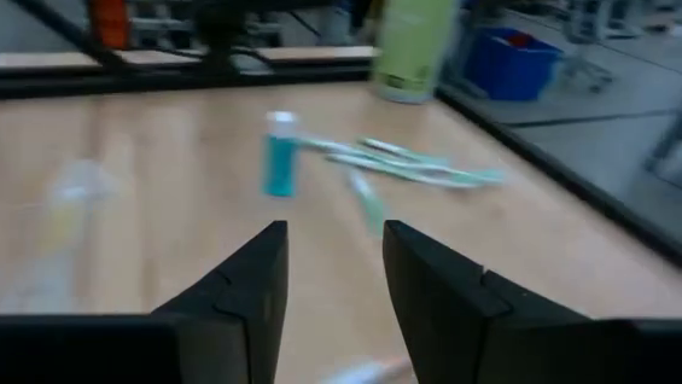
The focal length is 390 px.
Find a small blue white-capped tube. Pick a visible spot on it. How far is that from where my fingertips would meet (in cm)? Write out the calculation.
Where the fingertips would meet: pixel (334, 235), depth ≈ 10.9 cm
Small blue white-capped tube: pixel (280, 150), depth ≈ 39.5 cm
Ahead = object depth − fingertip depth = 39.5 − 10.9 = 28.6 cm
Right of the fingertips ≈ -2.7 cm
Down from the fingertips ≈ -3.7 cm
Distance = √(ahead² + right² + down²) = √(28.6² + (-2.7)² + (-3.7)²) = 29.0 cm
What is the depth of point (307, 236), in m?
0.377
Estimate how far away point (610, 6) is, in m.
3.062
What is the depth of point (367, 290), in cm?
33.2
